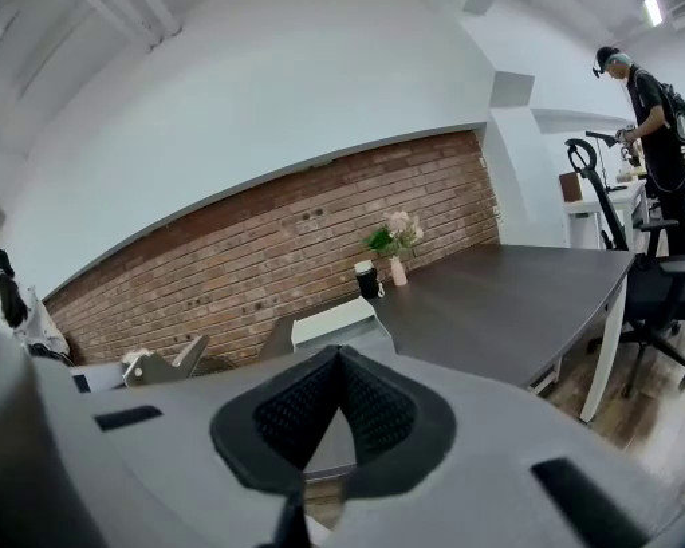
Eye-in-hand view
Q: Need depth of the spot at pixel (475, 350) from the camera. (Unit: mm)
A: Roughly 367 mm.
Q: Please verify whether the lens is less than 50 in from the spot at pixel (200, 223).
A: Yep
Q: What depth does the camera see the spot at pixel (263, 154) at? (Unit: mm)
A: It's 760 mm away.
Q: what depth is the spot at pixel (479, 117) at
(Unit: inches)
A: It's roughly 30.9 in from the lens.
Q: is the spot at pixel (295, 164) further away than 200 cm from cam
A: Nope
